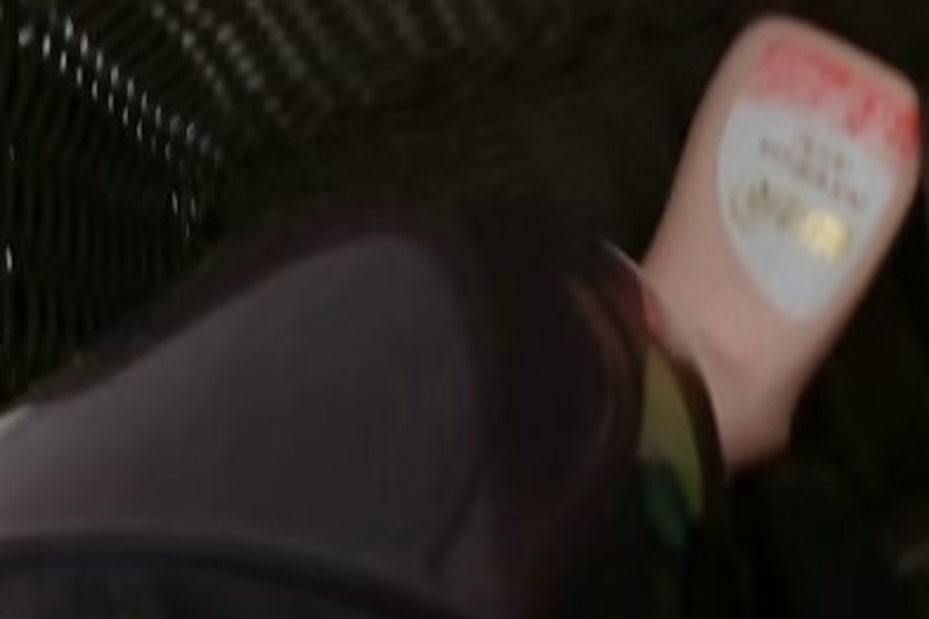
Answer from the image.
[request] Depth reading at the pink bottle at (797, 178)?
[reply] 318 mm.
